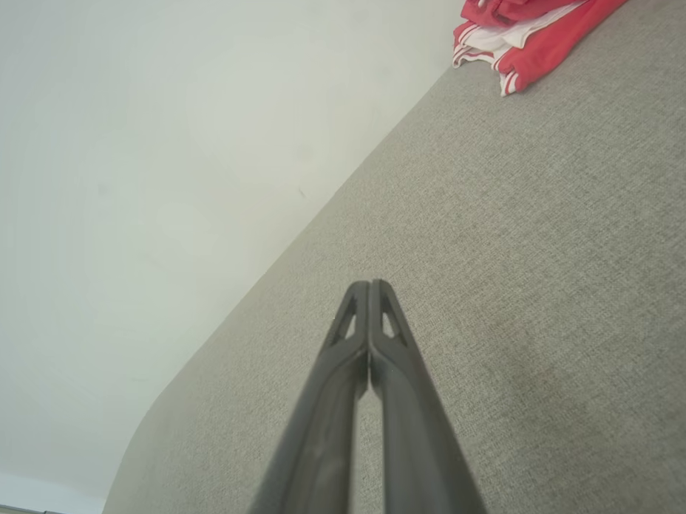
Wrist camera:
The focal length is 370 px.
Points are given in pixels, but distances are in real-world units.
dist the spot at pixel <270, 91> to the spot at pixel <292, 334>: 16.5 inches
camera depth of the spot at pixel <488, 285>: 7.5 inches
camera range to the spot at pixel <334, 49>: 22.2 inches
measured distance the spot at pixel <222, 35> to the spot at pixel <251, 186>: 8.8 inches
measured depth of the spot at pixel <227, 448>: 12.7 inches
